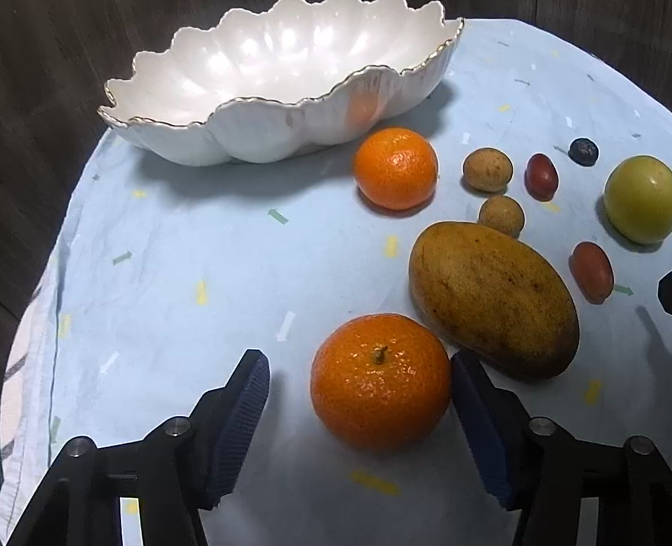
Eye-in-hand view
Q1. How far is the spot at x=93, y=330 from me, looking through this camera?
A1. 16.7 cm

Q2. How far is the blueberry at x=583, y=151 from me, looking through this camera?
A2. 18.7 cm

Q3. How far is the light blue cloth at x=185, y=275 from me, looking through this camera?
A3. 18.2 cm

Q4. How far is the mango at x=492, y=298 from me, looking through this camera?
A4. 11.5 cm

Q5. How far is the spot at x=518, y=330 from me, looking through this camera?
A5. 11.0 cm

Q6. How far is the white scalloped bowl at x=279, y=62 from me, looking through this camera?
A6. 32.4 cm

